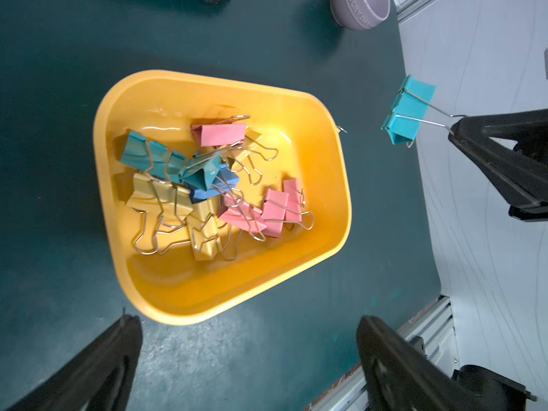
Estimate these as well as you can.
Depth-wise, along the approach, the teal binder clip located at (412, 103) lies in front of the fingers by 0.14 metres.
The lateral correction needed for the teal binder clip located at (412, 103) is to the right.
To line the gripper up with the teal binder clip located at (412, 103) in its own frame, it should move 0.13 metres to the right and 0.07 metres up.
